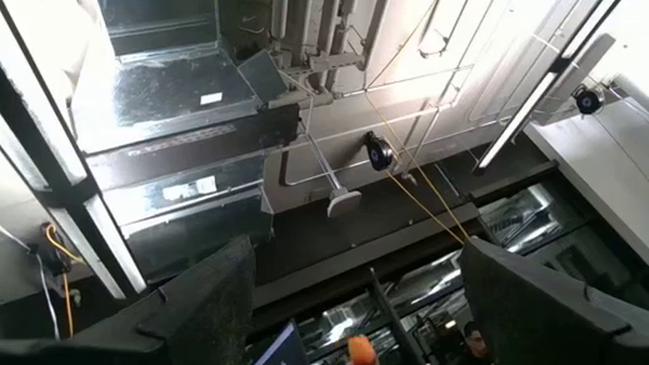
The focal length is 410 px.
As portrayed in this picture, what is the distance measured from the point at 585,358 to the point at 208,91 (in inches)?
83.49

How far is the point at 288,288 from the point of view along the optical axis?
348.9 centimetres

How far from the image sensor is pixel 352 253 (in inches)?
148.02

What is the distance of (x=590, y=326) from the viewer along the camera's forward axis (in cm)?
6.2

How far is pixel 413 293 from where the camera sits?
3.994 metres

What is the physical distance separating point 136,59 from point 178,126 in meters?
0.571

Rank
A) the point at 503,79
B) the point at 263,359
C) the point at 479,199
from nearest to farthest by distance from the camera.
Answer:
the point at 263,359 < the point at 503,79 < the point at 479,199

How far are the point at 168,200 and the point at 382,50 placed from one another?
175.8 centimetres

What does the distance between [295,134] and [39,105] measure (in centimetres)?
158.3

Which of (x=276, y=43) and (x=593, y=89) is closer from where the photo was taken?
(x=276, y=43)

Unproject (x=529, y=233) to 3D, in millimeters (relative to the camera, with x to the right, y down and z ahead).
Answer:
(2541, 627, 4992)

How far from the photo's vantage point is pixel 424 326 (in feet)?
12.587

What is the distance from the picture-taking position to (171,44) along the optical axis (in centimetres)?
162.8

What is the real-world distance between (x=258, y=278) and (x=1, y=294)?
192.1 centimetres

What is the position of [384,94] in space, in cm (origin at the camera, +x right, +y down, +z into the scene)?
(48.5, -71.0, 327.0)

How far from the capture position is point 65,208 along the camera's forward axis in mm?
1626

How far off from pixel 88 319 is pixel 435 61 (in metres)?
3.413

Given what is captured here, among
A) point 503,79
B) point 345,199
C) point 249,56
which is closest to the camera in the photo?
point 249,56

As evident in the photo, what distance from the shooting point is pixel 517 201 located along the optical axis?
522.1 cm

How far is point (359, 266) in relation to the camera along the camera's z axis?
3714 millimetres

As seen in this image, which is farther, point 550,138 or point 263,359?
point 550,138

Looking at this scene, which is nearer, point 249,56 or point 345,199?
point 249,56

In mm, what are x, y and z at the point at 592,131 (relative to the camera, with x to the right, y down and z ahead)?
(3471, -656, 5203)
